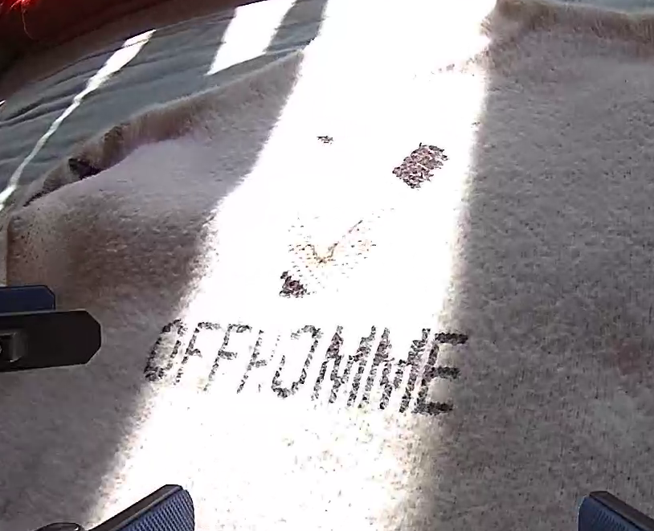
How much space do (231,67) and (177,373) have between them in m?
0.360

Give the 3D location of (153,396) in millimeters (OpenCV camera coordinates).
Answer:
(-81, 58, 265)

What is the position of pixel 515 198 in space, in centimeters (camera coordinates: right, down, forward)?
(8.1, -3.1, 25.3)

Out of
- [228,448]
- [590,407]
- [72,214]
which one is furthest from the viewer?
[72,214]

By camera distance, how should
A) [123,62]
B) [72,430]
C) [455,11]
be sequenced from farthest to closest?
[123,62], [455,11], [72,430]

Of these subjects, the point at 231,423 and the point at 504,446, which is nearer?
the point at 504,446

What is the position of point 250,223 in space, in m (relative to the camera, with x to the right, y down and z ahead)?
(-0.041, -0.023, 0.318)

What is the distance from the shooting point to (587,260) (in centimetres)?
21.5

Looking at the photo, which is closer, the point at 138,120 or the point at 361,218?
the point at 361,218

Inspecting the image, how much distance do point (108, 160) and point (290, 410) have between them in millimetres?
315

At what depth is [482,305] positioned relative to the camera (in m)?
0.223

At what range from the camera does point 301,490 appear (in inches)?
8.03

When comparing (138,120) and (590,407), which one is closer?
(590,407)

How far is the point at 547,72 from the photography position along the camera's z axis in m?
0.311

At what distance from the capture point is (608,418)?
0.173 m

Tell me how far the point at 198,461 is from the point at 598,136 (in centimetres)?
23.1

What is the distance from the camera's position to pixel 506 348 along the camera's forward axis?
0.206 m

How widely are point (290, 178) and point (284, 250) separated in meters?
0.057

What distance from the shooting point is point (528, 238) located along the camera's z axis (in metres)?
0.234

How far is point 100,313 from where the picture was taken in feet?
1.057

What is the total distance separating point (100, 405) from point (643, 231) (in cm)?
25.9

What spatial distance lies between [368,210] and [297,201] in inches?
1.79

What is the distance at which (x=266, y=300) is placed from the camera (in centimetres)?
27.5
